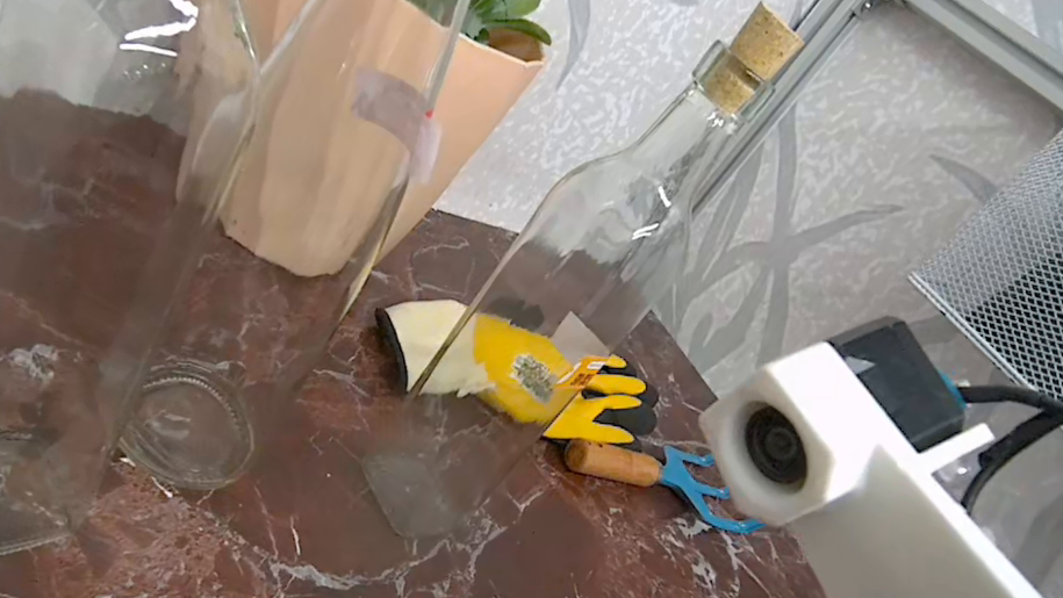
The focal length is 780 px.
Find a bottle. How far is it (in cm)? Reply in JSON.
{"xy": [501, 361], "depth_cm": 36.1}
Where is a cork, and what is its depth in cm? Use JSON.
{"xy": [765, 48], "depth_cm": 29.2}
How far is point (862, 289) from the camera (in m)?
0.774
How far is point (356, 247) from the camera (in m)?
0.301
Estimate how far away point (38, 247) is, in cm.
20.8
